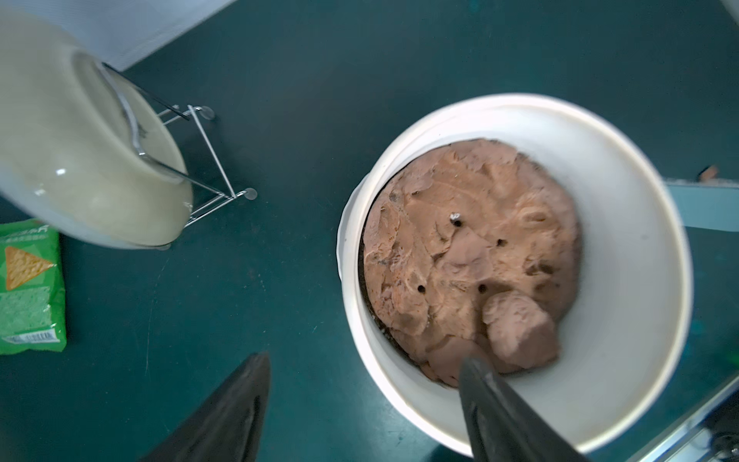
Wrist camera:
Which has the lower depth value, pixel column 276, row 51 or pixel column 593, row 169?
Pixel column 593, row 169.
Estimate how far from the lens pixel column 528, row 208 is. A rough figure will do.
198 millimeters.
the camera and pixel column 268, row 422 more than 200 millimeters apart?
Yes.
